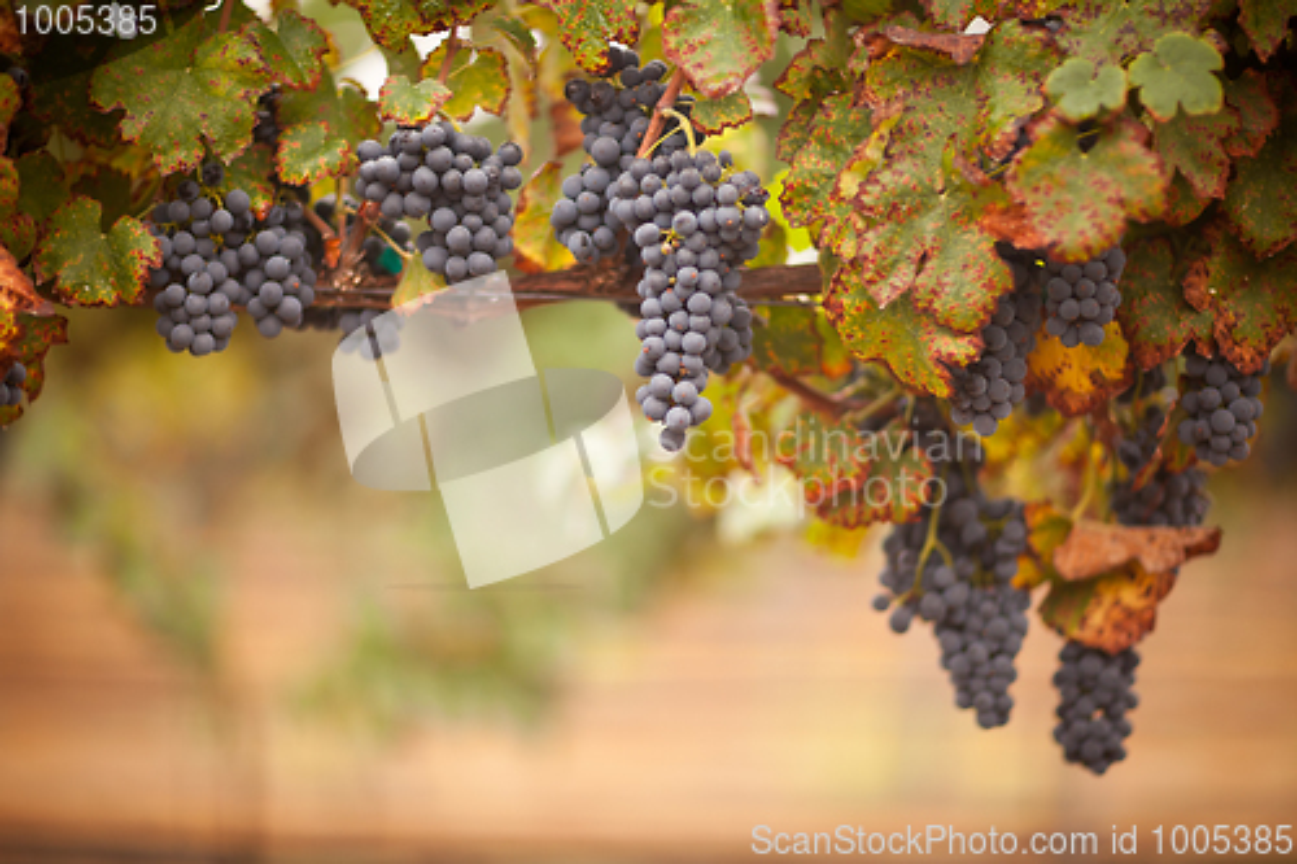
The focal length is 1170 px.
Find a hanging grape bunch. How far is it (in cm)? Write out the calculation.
Position in the image: (613, 151)
Endpoints: (577, 258), (647, 63)
Size in the image = √((647 - 577)² + (258 - 63)²) = 207 px
True size ≈ 11.0 cm
Distance = focal length · true size / size in the image = 1170 · 11.0 / 207 = 62.2 cm
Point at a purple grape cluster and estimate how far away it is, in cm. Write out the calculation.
Position in the image: (691, 278)
Endpoints: (680, 447), (696, 154)
Size in the image = √((696 - 680)² + (447 - 154)²) = 293 px
True size ≈ 14.7 cm
Distance = focal length · true size / size in the image = 1170 · 14.7 / 293 = 58.7 cm
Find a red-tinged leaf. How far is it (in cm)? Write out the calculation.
Position in the image: (185, 92)
Endpoints: (94, 99), (268, 84)
Size in the image = √((268 - 94)² + (99 - 84)²) = 175 px
True size ≈ 9.0 cm
Distance = focal length · true size / size in the image = 1170 · 9.0 / 175 = 60.2 cm
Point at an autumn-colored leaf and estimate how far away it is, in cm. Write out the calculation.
Position in the image: (1129, 546)
Endpoints: (1054, 553), (1217, 540)
Size in the image = √((1217 - 1054)² + (553 - 540)²) = 164 px
True size ≈ 10.8 cm
Distance = focal length · true size / size in the image = 1170 · 10.8 / 164 = 77.0 cm
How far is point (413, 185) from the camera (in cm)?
60.3
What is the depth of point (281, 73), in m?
0.609
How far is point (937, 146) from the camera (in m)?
0.563
